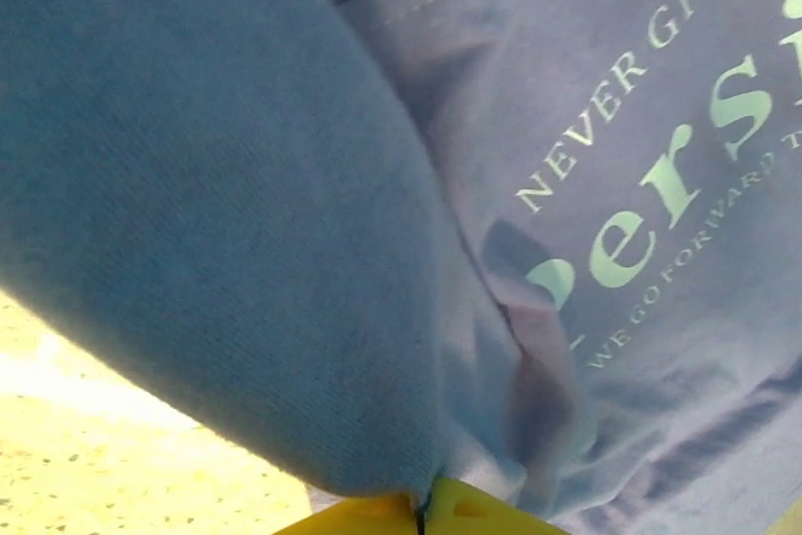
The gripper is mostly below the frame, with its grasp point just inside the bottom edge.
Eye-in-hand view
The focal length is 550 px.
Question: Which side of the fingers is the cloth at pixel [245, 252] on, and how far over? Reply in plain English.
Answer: The left/right gap between the gripper fingers and the cloth at pixel [245, 252] measures 3.1 cm to the left.

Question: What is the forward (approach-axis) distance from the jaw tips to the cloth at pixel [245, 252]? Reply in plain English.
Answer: Only counting the approach direction, the cloth at pixel [245, 252] is forward of the fingertip plane by 2.3 cm.

